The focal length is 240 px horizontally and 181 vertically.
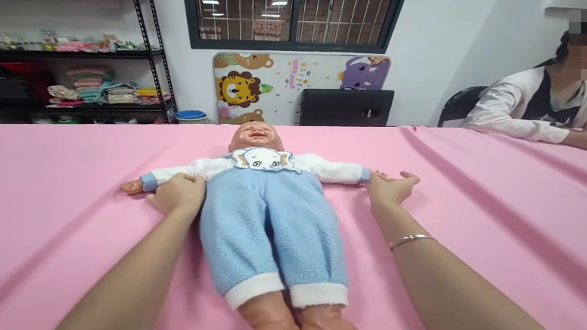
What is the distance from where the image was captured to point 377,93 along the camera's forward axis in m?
2.51

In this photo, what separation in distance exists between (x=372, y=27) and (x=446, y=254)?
2.70 m

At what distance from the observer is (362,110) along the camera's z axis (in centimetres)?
254.3

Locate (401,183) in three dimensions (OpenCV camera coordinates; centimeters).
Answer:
(17.1, 4.0, 42.1)

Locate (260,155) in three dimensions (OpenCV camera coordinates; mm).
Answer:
(-60, -21, 418)

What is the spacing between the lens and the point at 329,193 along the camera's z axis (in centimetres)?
46.0

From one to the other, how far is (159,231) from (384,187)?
336mm

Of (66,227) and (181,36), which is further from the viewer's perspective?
(181,36)

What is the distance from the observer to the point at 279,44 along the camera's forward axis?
2.04 m

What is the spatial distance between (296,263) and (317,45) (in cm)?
248.9

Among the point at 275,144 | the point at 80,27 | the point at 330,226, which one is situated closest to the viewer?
the point at 330,226

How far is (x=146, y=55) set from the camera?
5.365ft

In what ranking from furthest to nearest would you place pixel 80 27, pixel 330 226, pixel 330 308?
pixel 80 27 → pixel 330 226 → pixel 330 308

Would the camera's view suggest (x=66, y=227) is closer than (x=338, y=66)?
Yes

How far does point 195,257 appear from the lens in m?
0.29

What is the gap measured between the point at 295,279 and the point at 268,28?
2996 millimetres

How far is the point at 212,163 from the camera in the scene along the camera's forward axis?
0.43m

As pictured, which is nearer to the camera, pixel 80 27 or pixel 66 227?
pixel 66 227

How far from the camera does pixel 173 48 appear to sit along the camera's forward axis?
1.86 metres

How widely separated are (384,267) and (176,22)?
2.41m

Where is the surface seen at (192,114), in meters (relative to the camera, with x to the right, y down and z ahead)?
(-0.928, -0.611, 2.105)

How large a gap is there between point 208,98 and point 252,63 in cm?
55.1

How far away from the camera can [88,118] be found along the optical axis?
79.21 inches
